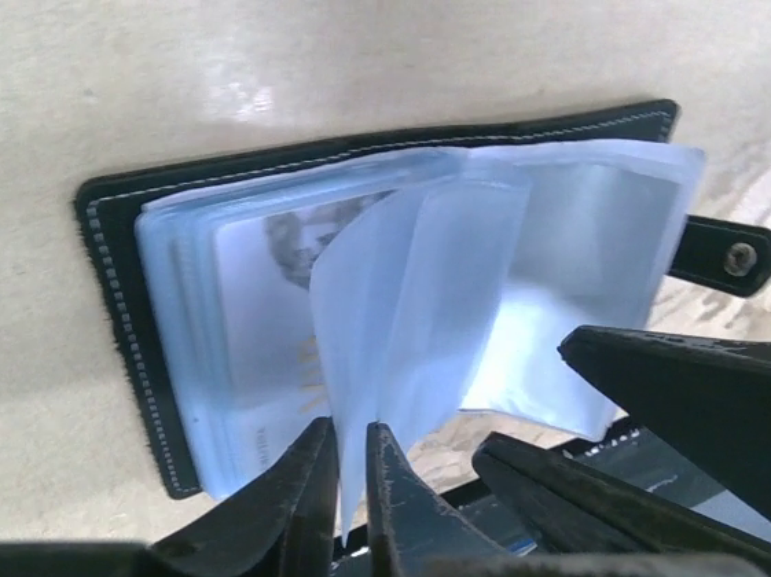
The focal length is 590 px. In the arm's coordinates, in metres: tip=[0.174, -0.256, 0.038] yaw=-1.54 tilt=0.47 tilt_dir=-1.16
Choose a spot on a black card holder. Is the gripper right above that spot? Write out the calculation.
Black card holder: at (113, 198)
Spot straight below the gripper: (325, 388)
Gap right in the picture ≈ -0.039 m
Gap up in the picture ≈ 0.060 m
Picture right, in the arm's axes = (cos(yaw), sin(yaw)) = (cos(-1.54), sin(-1.54)) = (0.031, -1.000)
Picture up, in the arm's axes = (-sin(yaw), cos(yaw)) = (1.000, 0.031)
Move = gap right × picture right + gap up × picture up = -0.039 × (0.031, -1.000) + 0.060 × (1.000, 0.031) = (0.059, 0.041) m
Target = tip + move = (0.174, -0.256) + (0.059, 0.041) = (0.233, -0.215) m
Distance to move = √(0.059² + 0.041²) = 0.072 m
Lined up (within 0.02 m)? 0.072 ≥ 0.02, so no
